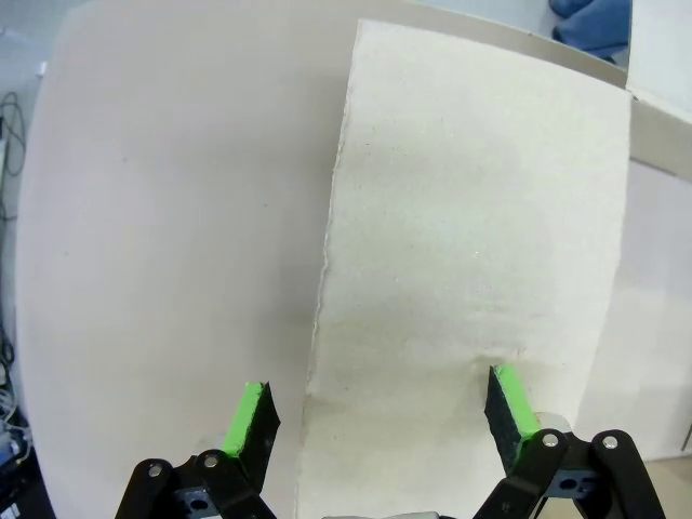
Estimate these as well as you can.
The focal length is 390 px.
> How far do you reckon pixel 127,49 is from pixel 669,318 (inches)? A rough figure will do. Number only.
19
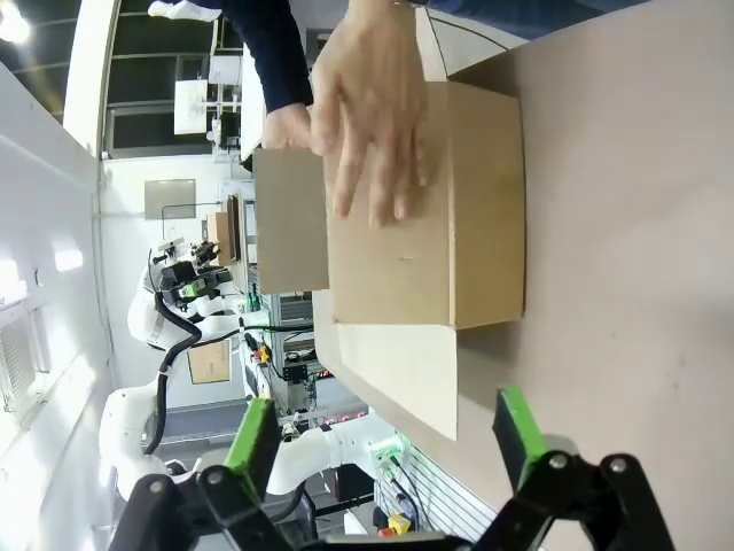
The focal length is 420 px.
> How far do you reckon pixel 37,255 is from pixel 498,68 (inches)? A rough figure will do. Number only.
145
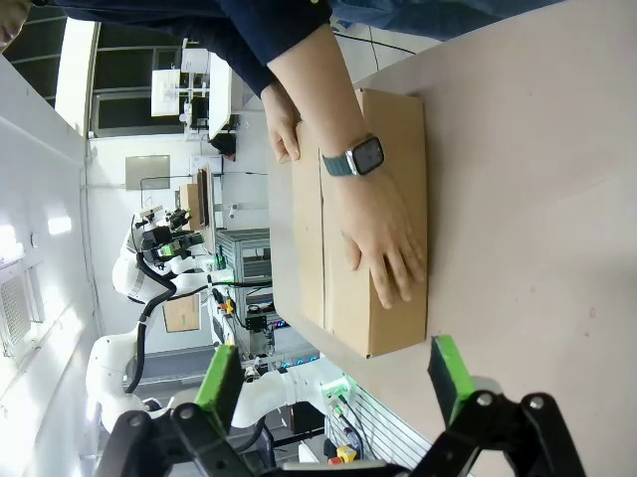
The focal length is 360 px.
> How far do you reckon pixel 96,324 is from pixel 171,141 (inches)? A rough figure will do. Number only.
122
